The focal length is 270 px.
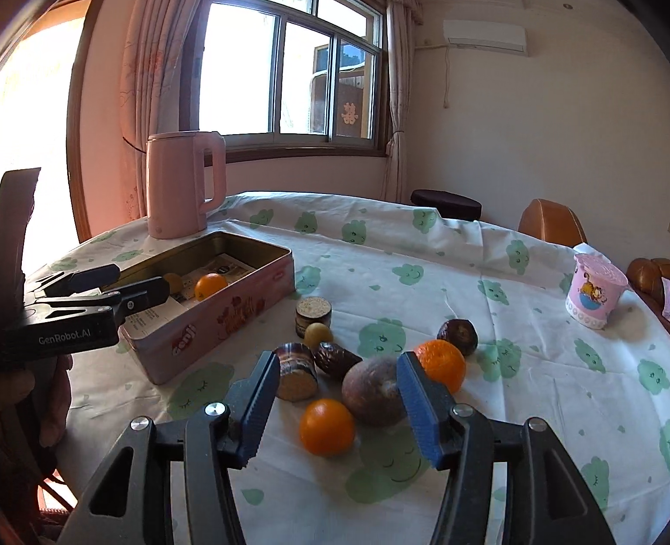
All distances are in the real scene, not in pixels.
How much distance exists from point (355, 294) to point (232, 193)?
1.256 meters

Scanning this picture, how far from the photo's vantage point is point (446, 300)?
30.5 cm

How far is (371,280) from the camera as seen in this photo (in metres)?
0.342

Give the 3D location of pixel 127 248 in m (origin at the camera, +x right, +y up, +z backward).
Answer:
(-0.420, 0.056, -0.423)

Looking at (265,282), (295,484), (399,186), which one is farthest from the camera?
(399,186)

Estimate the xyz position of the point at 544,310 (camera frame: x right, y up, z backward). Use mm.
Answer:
(297, -48, -292)

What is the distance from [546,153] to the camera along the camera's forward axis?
1.592 meters

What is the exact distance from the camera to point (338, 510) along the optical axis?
0.104 m

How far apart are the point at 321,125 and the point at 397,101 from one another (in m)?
0.778

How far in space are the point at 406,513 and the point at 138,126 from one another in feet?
4.108

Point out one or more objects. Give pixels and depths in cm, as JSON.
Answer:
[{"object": "tin", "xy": [229, 332], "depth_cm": 23.6}, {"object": "desk cloth", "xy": [530, 358], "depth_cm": 20.9}, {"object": "kettle", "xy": [181, 188], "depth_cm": 44.7}, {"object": "orange fruit", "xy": [327, 427], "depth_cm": 13.3}]

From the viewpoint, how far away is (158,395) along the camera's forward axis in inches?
6.37

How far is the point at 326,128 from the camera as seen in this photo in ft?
5.878

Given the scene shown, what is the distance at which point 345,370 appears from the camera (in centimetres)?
18.1

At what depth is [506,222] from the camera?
2051 millimetres

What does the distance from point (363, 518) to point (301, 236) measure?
0.420m

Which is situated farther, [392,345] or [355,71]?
[355,71]

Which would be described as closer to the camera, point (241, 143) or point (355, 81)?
point (241, 143)
